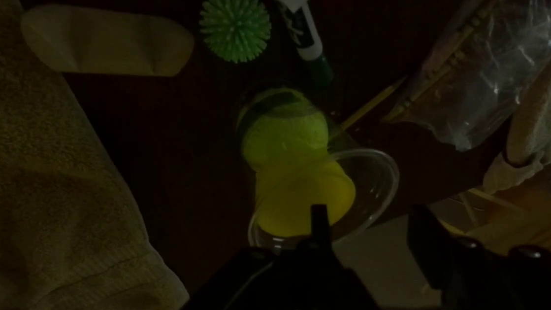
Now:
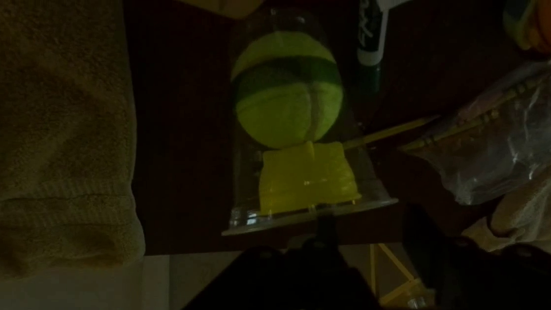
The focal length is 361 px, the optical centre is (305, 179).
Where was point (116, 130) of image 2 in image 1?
[115, 200]
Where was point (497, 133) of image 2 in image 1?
[470, 71]
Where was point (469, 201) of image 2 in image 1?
[469, 146]
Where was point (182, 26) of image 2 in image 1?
[132, 91]
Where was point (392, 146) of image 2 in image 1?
[374, 121]
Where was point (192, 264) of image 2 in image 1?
hidden
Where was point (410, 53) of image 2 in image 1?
[350, 32]
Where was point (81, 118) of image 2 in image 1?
[81, 201]
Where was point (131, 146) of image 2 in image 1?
[134, 209]
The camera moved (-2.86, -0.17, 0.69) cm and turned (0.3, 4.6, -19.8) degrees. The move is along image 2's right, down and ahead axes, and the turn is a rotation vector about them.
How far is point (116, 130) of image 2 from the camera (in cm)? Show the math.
Match in image 1: (115, 200)
Lens distortion: small
With the camera's turn undone = (115, 200) rotated by (-0.3, -4.6, 19.8) degrees = (81, 129)
Parallax in x = 81 - 116 = -35 px
Pixels from centre = 81 - 305 = -224 px
Depth = (focal length * move right - pixels from centre * move ahead) / parallax = (361 * (-2.86) - (-224) * 0.69) / (-35) = (-1032.46 - (-154.56)) / (-35) = -877.9 / (-35) = 25.1 cm
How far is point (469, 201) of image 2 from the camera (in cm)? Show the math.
Match in image 1: (469, 146)
Lens distortion: small
With the camera's turn undone = (469, 146) rotated by (-0.3, -4.6, 19.8) degrees = (437, 200)
Parallax in x = 437 - 469 = -32 px
Pixels from centre = 437 - 305 = 132 px
Depth = (focal length * move right - pixels from centre * move ahead) / parallax = (361 * (-2.86) - 132 * 0.69) / (-32) = (-1032.46 - 91.08) / (-32) = -1123.54 / (-32) = 35.1 cm
